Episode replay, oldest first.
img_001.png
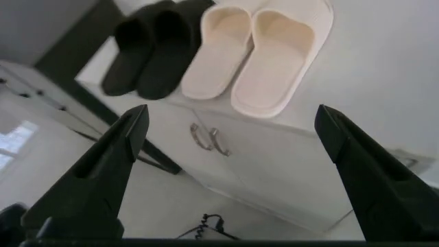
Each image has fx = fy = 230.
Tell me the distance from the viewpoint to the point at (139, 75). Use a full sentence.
The depth of the point at (139, 75) is 428 millimetres.
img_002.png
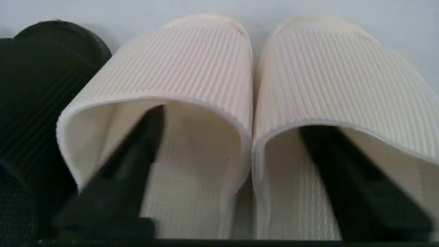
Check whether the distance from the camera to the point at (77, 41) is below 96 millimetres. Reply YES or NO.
NO.
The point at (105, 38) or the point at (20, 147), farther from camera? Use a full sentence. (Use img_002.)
Comparing how far the point at (105, 38) and the point at (20, 147) are from the camera, the farther is the point at (105, 38).
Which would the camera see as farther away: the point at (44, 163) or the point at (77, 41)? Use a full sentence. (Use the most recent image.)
Between the point at (77, 41) and the point at (44, 163), the one that lies farther from the camera is the point at (77, 41).
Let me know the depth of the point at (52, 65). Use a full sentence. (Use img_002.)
The distance between the lens and the point at (52, 65) is 134 millimetres.
